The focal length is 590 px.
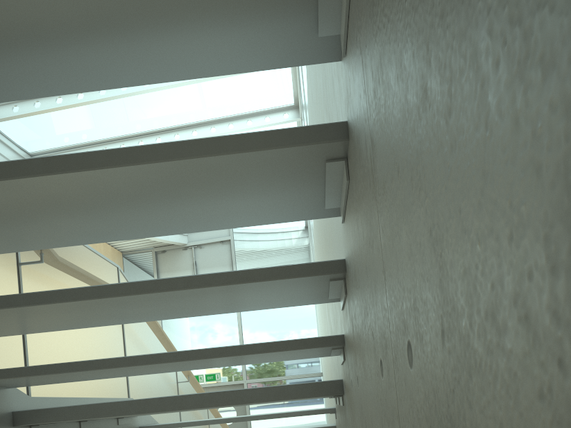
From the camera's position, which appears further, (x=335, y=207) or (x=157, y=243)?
(x=157, y=243)

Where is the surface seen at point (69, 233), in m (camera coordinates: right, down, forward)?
(-0.57, 0.05, 1.61)

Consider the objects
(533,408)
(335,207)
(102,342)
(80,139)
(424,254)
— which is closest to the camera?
(533,408)

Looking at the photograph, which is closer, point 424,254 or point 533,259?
point 533,259

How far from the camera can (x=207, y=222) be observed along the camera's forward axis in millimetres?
1633

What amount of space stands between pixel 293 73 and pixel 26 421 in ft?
24.5

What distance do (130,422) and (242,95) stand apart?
649cm

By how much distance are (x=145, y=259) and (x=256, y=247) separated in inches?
110

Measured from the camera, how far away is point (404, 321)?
0.68 metres

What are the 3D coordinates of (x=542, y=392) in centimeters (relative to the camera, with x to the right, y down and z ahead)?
(12, 8, 27)

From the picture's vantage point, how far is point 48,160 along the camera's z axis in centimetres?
126

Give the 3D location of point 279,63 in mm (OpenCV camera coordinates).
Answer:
(-12, -279, 1270)

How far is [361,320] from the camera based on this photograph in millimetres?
1281

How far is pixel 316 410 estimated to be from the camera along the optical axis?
13.9 feet

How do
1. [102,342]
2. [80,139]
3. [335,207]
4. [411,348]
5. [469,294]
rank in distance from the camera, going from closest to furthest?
[469,294], [411,348], [335,207], [102,342], [80,139]

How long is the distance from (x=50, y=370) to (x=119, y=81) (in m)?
1.27

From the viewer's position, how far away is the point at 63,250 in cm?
358

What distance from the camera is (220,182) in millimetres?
1381

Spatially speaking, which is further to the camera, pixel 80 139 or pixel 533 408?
pixel 80 139

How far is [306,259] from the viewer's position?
14.8m

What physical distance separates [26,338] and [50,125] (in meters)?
7.27

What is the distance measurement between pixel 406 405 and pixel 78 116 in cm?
948

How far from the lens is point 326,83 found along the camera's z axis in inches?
73.6
